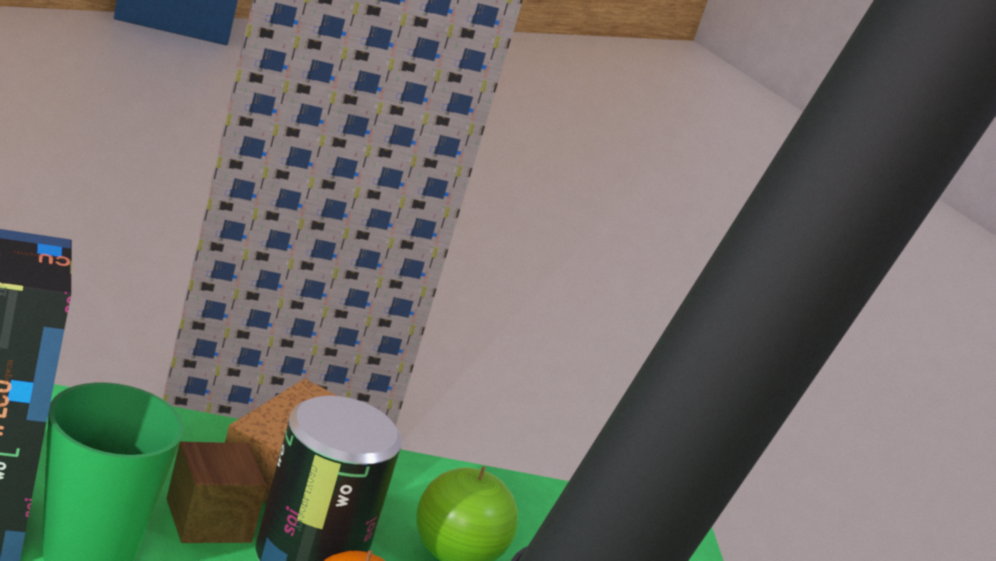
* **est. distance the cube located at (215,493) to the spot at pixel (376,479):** 4.3 in.
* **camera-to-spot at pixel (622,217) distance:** 157.7 in.
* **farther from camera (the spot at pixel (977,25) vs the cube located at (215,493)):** The cube located at (215,493).
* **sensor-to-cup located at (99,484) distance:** 39.8 in.
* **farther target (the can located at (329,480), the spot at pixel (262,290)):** The spot at pixel (262,290).
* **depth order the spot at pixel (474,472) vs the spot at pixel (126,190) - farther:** The spot at pixel (126,190).
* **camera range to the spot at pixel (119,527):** 40.7 in.
